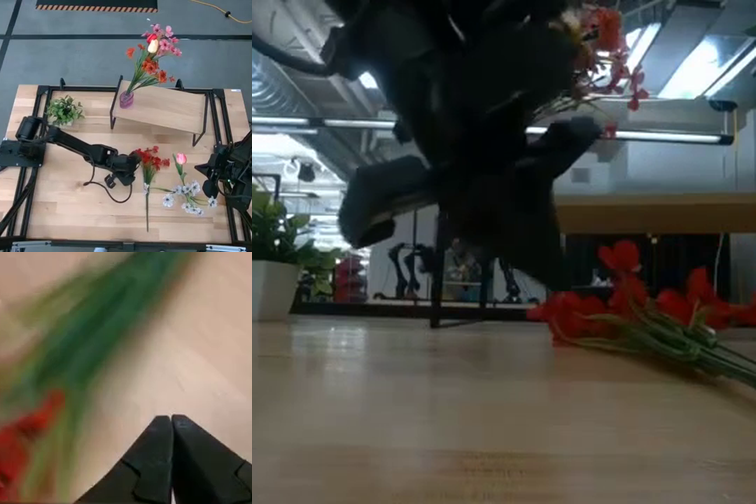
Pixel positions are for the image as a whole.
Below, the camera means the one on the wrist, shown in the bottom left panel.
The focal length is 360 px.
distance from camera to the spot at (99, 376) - 0.165m
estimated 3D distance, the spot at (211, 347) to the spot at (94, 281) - 0.065m
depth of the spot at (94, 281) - 0.169m
